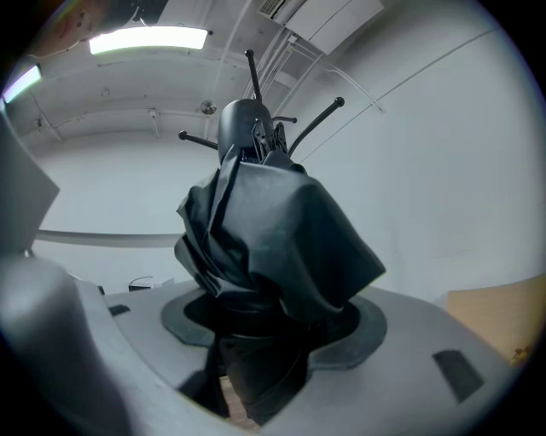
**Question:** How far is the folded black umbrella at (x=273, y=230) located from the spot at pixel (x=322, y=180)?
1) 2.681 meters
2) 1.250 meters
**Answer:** 2

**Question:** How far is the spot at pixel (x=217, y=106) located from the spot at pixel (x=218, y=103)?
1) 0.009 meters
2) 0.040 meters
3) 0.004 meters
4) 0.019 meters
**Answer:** 2

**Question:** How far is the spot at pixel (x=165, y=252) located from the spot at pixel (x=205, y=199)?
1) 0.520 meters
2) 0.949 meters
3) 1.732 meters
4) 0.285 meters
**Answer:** 3

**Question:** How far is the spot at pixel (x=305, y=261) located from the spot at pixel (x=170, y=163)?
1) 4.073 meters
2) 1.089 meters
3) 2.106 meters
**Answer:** 3

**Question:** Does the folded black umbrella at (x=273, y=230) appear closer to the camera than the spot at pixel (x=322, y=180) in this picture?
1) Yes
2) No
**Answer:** 1

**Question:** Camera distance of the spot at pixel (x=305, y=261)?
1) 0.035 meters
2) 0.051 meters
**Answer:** 2

